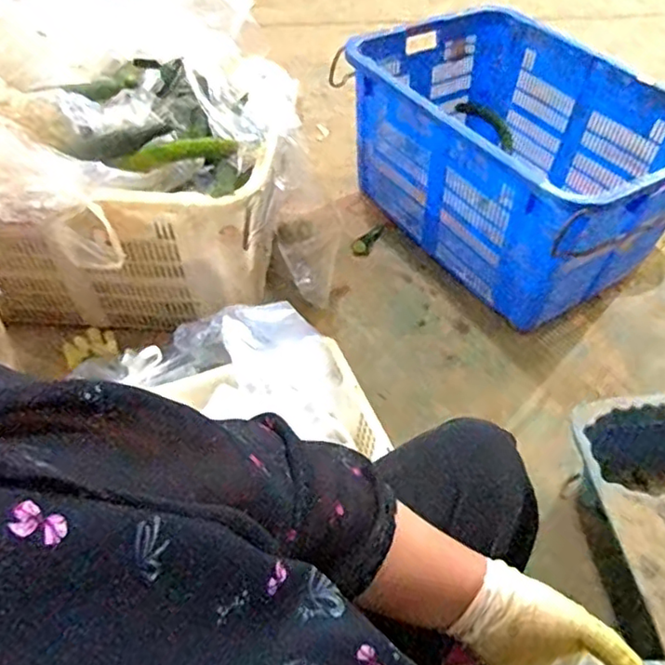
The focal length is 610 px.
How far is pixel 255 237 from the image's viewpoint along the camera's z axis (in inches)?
41.27

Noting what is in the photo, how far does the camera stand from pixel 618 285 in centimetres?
131.2

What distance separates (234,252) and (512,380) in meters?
0.557

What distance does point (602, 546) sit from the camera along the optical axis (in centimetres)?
92.4

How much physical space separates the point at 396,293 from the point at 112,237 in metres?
0.593

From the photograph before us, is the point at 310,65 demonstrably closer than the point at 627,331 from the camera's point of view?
No

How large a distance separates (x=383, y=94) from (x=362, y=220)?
0.298 metres

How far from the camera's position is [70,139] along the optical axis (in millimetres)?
975

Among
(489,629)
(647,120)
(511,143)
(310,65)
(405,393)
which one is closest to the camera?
(489,629)

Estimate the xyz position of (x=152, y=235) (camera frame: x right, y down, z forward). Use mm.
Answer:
(-287, -155, 975)

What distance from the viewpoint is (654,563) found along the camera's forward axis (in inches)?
30.20

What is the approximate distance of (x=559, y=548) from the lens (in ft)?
3.077

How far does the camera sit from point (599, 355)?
119.0cm

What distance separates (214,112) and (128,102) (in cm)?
14.3

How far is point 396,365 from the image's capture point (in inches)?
45.64

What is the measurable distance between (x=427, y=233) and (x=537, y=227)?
0.337 meters

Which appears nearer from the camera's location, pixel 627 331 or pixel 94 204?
pixel 94 204

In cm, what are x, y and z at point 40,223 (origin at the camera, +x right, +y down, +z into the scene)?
(-42.3, -15.8, 89.3)

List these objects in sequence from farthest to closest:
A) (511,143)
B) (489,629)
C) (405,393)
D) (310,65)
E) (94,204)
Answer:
(310,65) > (511,143) > (405,393) > (94,204) > (489,629)

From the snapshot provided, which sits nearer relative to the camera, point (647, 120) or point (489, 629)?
point (489, 629)

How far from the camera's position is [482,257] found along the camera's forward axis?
1.188 m

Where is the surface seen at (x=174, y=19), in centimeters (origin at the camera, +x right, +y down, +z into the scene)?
(-30.3, -60.1, 115.7)

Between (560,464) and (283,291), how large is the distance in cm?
59.7
